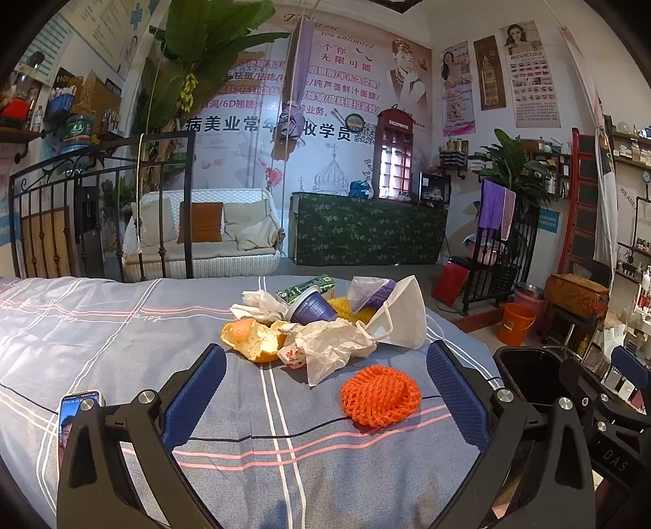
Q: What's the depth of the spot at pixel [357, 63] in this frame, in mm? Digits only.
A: 2305
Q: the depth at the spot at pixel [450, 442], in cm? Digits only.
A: 19.4
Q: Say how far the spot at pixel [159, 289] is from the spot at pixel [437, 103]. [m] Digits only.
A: 3.813
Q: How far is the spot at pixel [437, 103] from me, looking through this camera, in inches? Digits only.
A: 105.6
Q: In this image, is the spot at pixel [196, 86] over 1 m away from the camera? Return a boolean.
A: True
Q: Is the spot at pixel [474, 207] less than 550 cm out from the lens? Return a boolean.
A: True
